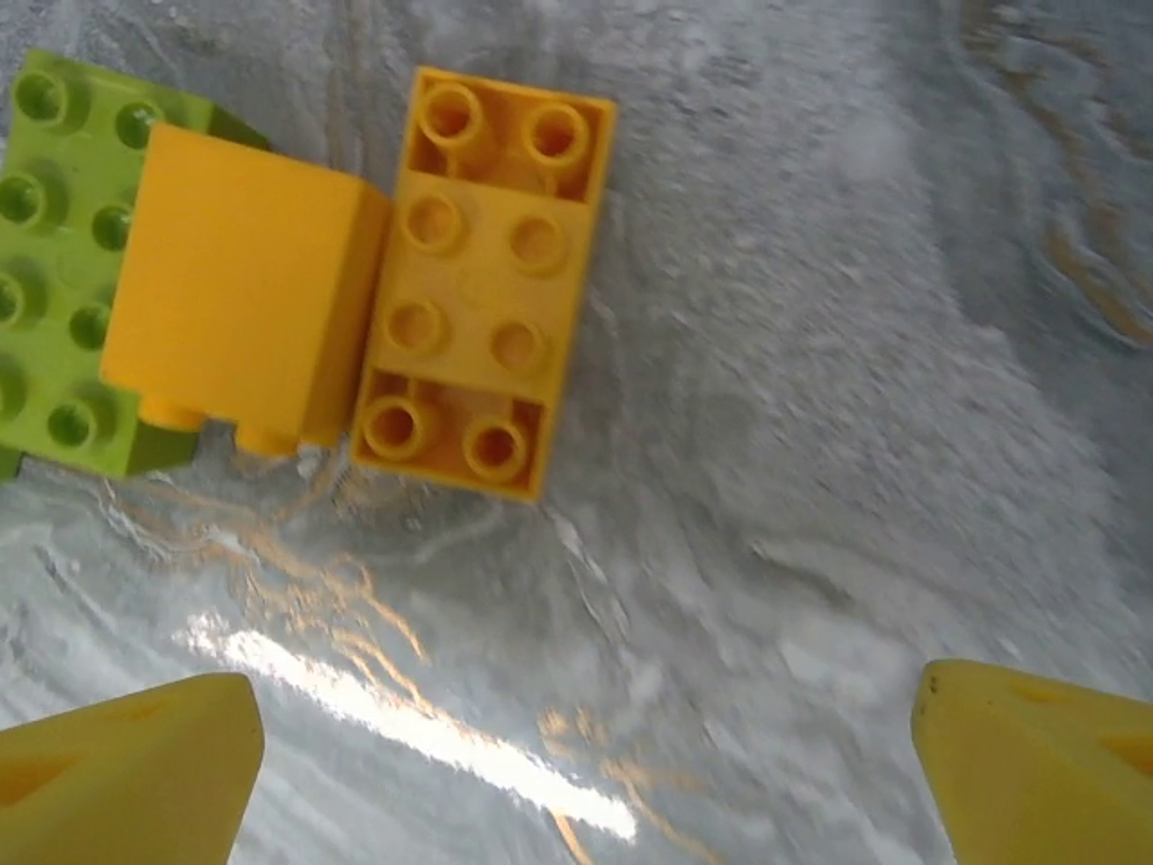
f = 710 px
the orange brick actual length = 0.063 m
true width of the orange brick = 0.032 m
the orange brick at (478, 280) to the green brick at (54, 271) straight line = 0.069 m
